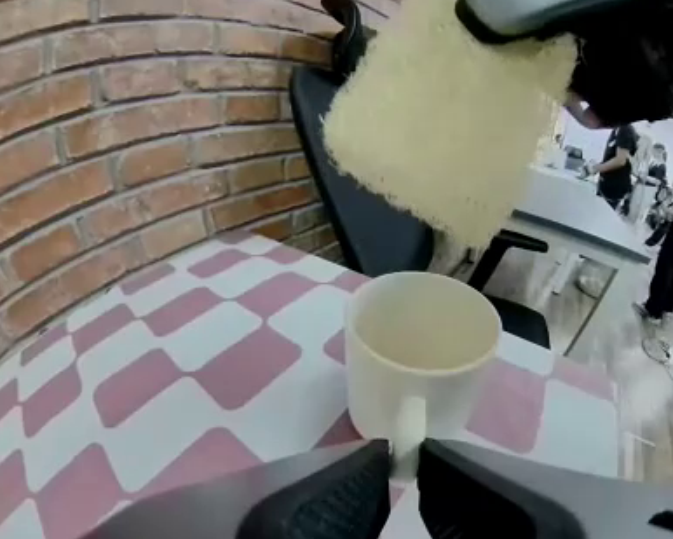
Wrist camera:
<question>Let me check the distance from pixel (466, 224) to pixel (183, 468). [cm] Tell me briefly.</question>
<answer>Going straight from pixel (466, 224) to pixel (183, 468) covers 22.3 cm.</answer>
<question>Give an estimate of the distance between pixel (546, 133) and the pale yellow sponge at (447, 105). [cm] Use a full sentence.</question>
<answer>The distance of pixel (546, 133) from the pale yellow sponge at (447, 105) is about 3.5 cm.</answer>
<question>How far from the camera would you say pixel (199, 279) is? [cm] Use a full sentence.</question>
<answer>The distance between the camera and pixel (199, 279) comes out to 36.9 cm.</answer>
